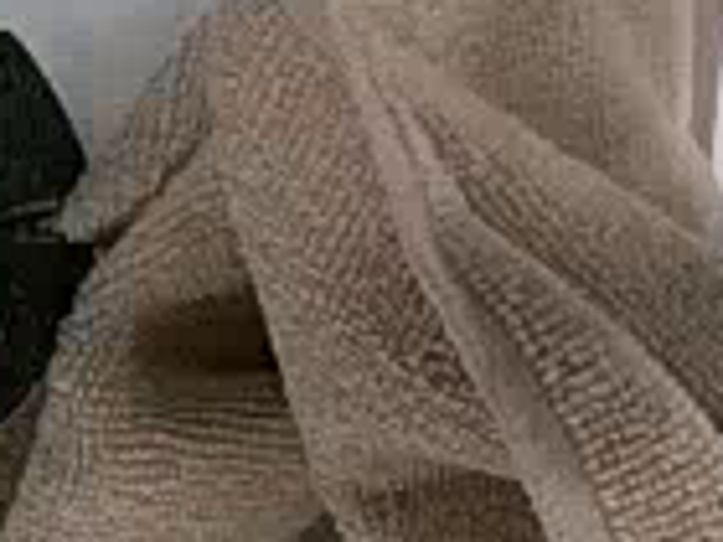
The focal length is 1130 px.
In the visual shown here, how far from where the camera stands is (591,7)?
214 mm

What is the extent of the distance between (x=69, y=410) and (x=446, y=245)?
75 mm

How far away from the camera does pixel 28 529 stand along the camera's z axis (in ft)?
0.615

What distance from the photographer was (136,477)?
18.8cm

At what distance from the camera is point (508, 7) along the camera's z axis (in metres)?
0.207

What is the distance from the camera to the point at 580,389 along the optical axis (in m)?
0.144

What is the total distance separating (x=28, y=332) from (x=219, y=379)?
0.106 feet

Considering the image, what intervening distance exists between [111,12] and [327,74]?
61 mm

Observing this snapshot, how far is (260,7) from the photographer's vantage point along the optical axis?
0.164 meters

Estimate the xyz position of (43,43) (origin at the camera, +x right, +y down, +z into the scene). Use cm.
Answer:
(-5.5, -4.0, 19.8)

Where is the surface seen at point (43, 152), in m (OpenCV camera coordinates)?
(-0.053, -0.020, 0.193)

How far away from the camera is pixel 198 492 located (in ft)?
0.626

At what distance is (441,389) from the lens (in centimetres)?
15.5

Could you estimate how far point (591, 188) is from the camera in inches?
7.09

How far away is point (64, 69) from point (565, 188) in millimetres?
90

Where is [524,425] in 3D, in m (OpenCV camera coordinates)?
(0.021, 0.020, 0.145)

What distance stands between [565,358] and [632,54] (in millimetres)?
98
